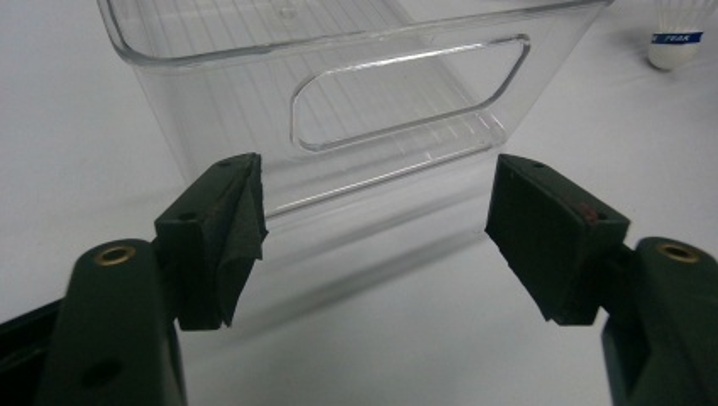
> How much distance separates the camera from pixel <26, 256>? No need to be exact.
13 centimeters
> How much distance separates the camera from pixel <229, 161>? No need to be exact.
10 centimeters
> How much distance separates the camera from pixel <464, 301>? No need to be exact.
15 centimeters
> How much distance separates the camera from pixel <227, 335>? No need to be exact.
13 centimeters
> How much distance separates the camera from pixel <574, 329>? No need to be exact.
15 centimeters
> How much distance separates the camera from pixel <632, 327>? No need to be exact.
7 centimeters
